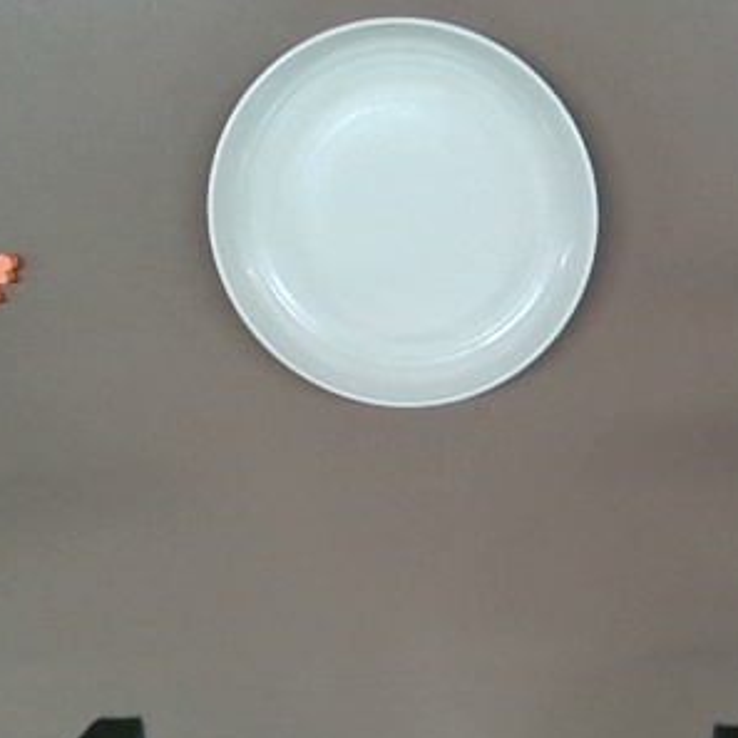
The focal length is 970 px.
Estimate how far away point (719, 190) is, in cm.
51.1
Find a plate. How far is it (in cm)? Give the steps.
Position in the image: (403, 205)
Edges: (209, 213), (597, 213)
Apparent size = 597 - 209 = 388 px
Physical size ≈ 19.8 cm
Distance from the camera = focal length * physical size / apparent size = 970 * 19.8 / 388 = 49.5 cm
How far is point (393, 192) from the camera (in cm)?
50.5
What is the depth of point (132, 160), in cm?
50.2
